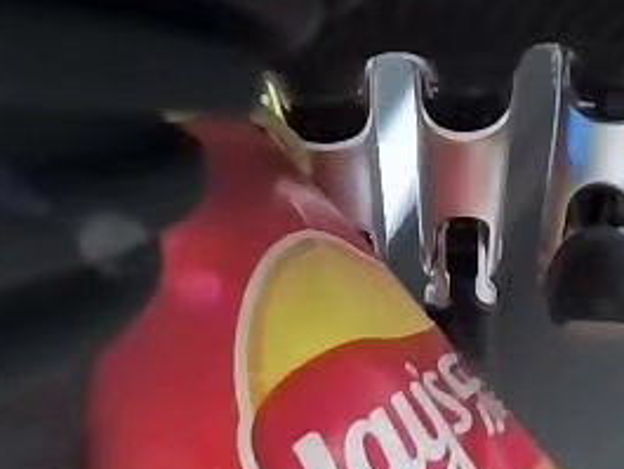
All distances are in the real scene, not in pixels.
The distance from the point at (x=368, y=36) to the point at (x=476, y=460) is 2 inches.
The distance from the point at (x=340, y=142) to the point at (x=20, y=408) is 3 inches.
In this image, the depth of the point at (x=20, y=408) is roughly 2 inches.
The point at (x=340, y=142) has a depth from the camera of 5 inches.
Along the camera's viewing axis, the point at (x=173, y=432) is 3 inches out.
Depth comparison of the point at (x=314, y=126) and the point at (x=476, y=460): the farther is the point at (x=314, y=126).
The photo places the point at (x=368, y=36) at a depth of 4 inches.
